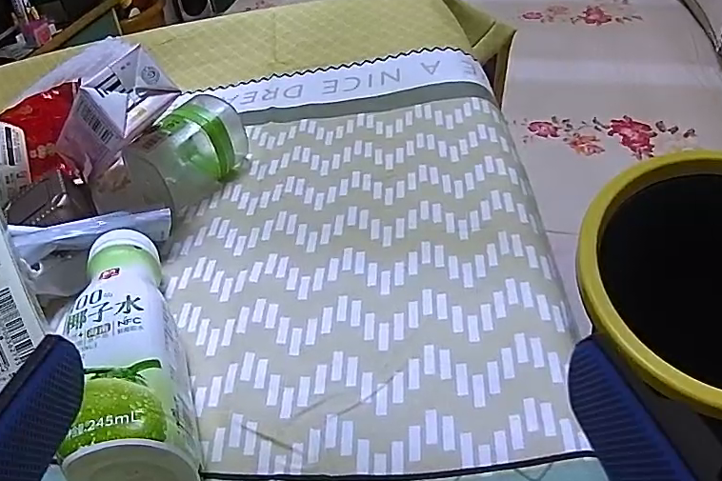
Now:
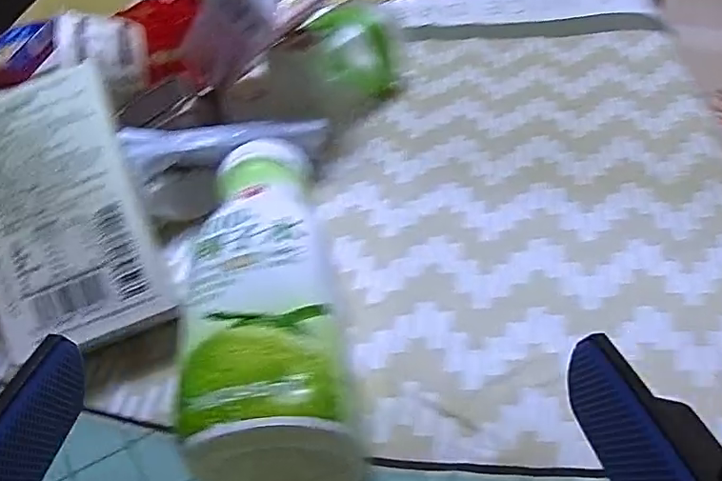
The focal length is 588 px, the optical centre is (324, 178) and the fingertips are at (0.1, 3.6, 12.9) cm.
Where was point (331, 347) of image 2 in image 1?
[163, 390]
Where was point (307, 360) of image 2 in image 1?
[142, 399]
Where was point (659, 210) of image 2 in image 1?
[452, 263]
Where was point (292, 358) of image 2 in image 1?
[132, 399]
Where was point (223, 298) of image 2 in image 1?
[86, 358]
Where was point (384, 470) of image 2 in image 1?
out of view
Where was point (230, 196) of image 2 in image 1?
[94, 278]
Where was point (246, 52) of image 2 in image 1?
[106, 153]
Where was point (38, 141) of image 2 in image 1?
out of view
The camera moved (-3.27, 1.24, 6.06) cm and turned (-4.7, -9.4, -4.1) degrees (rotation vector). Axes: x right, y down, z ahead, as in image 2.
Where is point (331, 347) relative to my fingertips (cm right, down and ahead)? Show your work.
Same point in image 1: (163, 390)
Lens distortion: too large to triangulate
Depth ≈ 15.0 cm
Right of the camera = (x − centre x) × depth ÷ focal length = (331 − 324) × 15.0 ÷ 588 = 0.2 cm
Down from the camera = (y − centre y) × depth ÷ focal length = (347 − 178) × 15.0 ÷ 588 = 4.3 cm
From the fingertips = (right, down, depth) − fingertips = (0.2, 4.3, 15.0) − (0.1, 3.6, 12.9) = (0.1, 0.7, 2.1) cm
Would the fingertips close on that exact spot? no
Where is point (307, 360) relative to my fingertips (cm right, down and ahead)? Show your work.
Same point in image 1: (142, 399)
Lens distortion: too large to triangulate
Depth ≈ 14.2 cm
Right of the camera ≈ -0.4 cm
Down from the camera ≈ 4.6 cm
From the fingertips = (right, down, depth) − fingertips = (-0.4, 4.6, 14.2) − (0.1, 3.6, 12.9) = (-0.5, 1.0, 1.3) cm
Would the fingertips close on that exact spot? maybe
